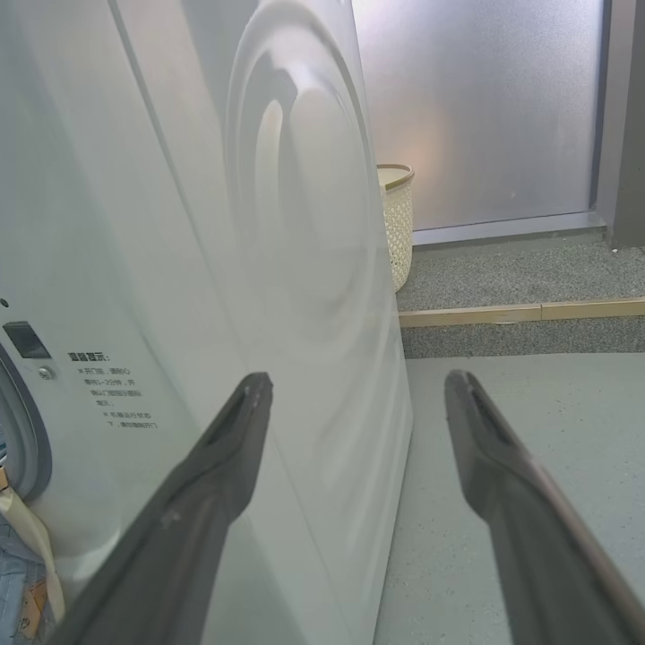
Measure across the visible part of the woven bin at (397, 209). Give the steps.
Real size ≈ 26.8 cm
Opposite edges: (394, 164), (404, 282)
Size in the image = √((404 - 394)² + (282 - 164)²) = 118 px
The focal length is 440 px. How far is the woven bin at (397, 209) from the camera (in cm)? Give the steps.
Distance = focal length × real size / size in the image = 440 × 26.8 / 118 = 99.9 cm
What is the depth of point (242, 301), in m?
0.269
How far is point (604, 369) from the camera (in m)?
0.868
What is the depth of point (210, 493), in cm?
7.9
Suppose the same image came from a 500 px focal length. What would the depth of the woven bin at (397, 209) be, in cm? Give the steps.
Distance = focal length × real size / size in the image = 500 × 26.8 / 118 = 113.6 cm
